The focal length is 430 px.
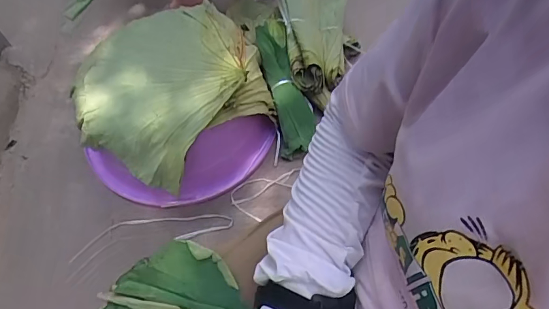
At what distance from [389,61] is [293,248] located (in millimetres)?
182

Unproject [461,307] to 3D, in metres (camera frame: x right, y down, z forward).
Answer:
(0.108, 0.088, 0.246)

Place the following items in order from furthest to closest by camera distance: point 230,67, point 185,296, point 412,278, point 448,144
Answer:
point 230,67 > point 185,296 > point 412,278 > point 448,144

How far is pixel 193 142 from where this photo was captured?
81.9cm

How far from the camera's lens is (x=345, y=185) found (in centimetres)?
39.2

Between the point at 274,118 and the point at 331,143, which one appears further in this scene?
the point at 274,118

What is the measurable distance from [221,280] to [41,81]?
982 mm

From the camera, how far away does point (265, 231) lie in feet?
1.65

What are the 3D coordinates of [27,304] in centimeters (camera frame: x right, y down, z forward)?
(-48.5, 29.5, 84.0)

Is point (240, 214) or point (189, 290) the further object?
point (240, 214)

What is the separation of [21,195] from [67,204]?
15.2 centimetres

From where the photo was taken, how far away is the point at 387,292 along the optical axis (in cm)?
36.8

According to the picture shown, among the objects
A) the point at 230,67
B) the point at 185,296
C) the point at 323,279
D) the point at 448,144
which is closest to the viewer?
the point at 448,144

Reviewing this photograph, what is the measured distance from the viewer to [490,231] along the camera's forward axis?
0.750ft

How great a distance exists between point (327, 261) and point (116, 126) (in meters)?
0.61

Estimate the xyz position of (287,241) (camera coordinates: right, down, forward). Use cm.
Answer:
(1.2, 8.1, 39.6)

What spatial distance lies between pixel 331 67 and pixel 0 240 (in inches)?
33.96

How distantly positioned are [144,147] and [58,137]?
0.41 meters

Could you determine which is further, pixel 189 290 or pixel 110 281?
pixel 110 281

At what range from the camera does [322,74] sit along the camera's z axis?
0.97 metres

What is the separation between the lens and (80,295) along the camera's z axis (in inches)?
33.95

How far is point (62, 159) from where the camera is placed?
109.6cm

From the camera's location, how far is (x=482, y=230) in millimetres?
233
